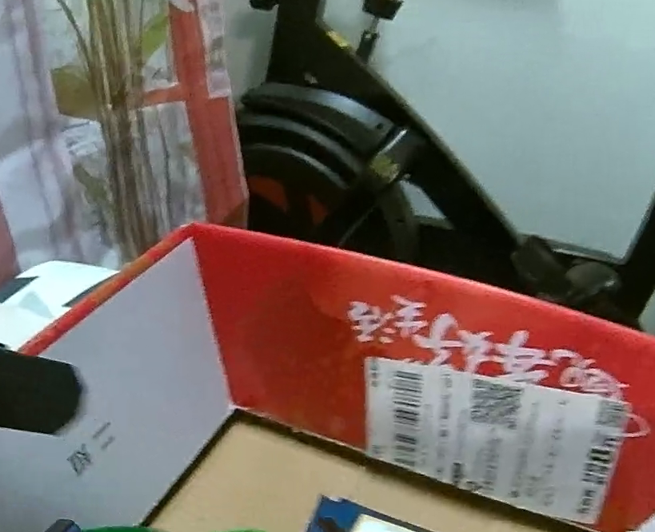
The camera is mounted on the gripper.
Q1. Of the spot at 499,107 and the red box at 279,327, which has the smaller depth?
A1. The red box at 279,327 is closer to the camera.

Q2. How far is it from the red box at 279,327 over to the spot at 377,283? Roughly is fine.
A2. I'd say 61 mm.

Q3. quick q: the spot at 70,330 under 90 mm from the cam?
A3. No

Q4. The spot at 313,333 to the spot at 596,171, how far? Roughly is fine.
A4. About 892 mm, straight-line.

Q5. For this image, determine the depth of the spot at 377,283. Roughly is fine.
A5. Approximately 271 mm.

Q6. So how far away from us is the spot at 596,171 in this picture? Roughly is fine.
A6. 1001 mm.

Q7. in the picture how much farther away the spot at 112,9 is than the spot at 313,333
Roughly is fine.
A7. Roughly 269 mm.

